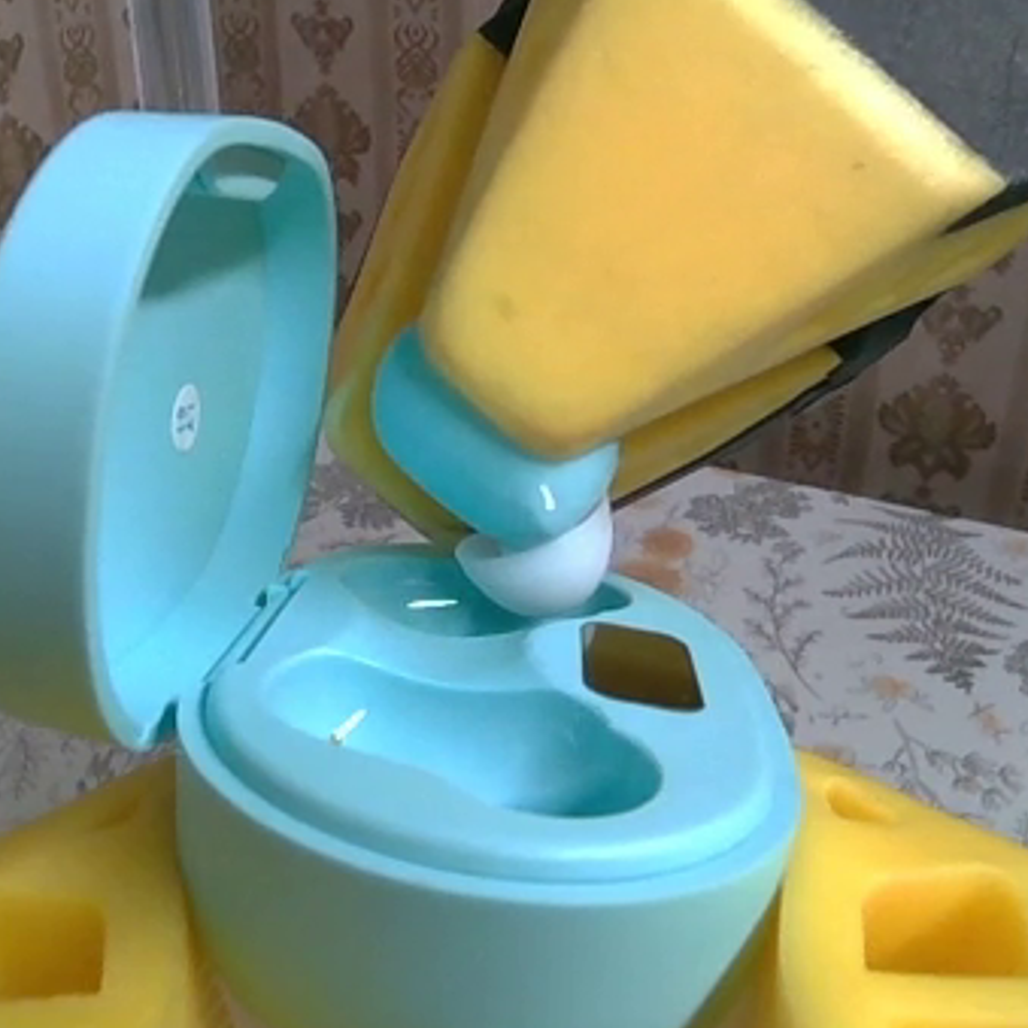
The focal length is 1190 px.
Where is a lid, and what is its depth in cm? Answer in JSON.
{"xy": [95, 389], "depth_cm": 5.7}
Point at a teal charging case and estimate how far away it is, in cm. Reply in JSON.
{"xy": [486, 841], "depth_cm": 5.8}
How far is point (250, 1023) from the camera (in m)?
0.074
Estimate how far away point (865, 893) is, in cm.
6.6
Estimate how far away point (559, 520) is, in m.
0.091
